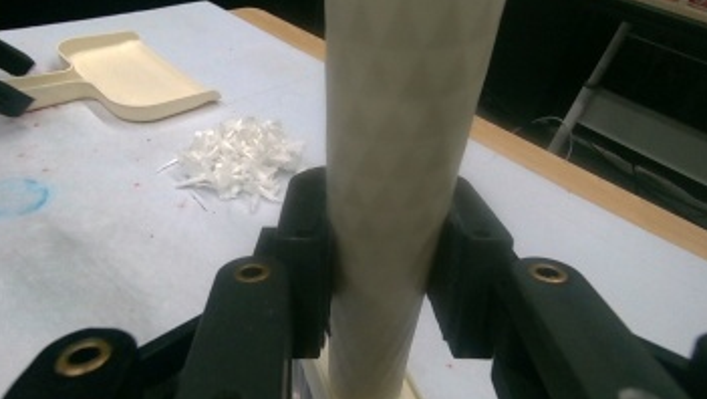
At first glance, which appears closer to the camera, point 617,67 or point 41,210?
point 41,210

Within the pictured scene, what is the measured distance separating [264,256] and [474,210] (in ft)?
0.136

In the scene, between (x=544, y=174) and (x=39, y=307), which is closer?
(x=39, y=307)

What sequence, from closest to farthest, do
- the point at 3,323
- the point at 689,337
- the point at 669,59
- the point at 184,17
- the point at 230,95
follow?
the point at 3,323 < the point at 689,337 < the point at 230,95 < the point at 184,17 < the point at 669,59

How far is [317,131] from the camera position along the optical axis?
44.8 cm

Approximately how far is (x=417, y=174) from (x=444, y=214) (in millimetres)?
15

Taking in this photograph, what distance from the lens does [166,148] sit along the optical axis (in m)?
0.384

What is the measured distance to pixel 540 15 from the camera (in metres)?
1.592

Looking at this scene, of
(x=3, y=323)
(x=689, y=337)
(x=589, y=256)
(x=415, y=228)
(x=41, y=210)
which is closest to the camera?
(x=415, y=228)

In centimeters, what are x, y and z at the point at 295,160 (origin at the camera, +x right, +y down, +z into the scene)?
(-5.4, -3.6, 39.8)

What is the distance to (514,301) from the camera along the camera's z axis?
70 mm

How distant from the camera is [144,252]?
29.3 centimetres

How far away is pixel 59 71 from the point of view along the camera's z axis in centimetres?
40.8

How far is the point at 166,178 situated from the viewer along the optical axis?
354 mm

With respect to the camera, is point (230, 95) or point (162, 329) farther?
point (230, 95)

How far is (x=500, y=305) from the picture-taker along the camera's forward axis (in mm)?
77

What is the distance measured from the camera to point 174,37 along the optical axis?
1.835ft

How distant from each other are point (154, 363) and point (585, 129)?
1786mm

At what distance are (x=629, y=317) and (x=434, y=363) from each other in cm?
16.9

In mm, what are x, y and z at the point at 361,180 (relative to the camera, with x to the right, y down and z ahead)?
(1, -3, 74)

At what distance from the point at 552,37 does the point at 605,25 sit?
0.627 feet

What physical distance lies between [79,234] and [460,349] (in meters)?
0.297

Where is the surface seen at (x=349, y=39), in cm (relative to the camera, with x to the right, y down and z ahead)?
(-0.1, -2.2, 6.0)
